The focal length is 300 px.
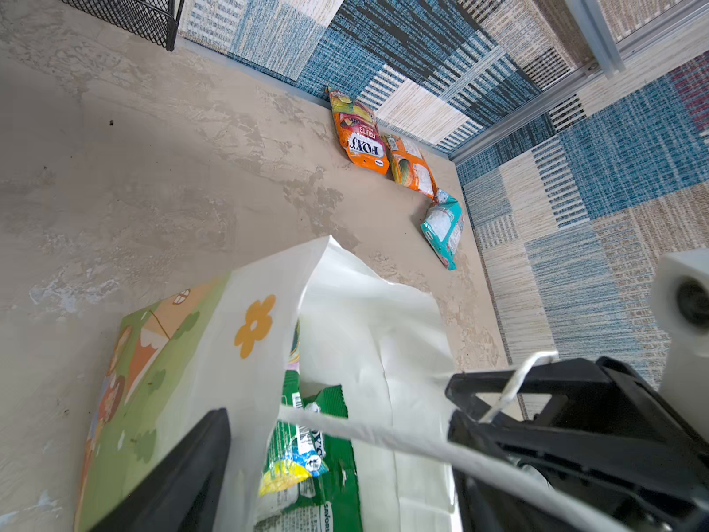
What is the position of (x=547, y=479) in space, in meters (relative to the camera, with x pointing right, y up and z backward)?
(0.094, -0.097, -0.154)

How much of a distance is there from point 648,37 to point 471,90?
326 millimetres

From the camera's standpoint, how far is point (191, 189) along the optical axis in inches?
14.82

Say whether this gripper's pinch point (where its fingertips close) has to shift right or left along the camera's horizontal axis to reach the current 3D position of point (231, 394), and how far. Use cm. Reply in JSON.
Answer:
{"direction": "left", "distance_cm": 3.8}

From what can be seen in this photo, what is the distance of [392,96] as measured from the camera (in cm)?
66.6

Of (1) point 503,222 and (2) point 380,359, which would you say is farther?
(1) point 503,222

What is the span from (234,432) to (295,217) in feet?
1.32

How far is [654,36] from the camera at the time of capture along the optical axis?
2.009 feet

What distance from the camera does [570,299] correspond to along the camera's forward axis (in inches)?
28.88

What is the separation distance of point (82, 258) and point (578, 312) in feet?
2.99

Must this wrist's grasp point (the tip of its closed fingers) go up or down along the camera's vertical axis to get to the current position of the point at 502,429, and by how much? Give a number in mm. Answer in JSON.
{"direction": "down", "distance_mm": 22}

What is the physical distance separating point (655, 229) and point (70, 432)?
3.124ft

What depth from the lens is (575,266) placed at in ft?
2.38

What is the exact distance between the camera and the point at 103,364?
277 millimetres

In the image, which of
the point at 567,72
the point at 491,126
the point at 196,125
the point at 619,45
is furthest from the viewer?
the point at 491,126

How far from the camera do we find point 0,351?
0.775 feet

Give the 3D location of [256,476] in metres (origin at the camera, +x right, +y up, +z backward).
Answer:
(-0.027, -0.053, -0.080)

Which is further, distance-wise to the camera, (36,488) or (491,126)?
(491,126)

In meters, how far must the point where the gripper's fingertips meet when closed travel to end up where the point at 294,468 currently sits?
0.14

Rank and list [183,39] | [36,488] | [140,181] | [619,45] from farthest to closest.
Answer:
1. [619,45]
2. [183,39]
3. [140,181]
4. [36,488]

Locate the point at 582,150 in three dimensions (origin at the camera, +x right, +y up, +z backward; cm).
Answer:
(52.7, 25.1, -71.5)

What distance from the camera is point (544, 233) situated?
776mm

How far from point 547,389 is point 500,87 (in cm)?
75.5

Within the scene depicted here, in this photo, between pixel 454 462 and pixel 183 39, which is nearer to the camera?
pixel 454 462

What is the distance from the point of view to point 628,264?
65.7cm

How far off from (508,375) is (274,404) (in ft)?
0.44

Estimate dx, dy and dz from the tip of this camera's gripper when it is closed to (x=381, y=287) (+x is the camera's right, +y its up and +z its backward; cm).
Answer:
(2.4, 3.5, -11.4)
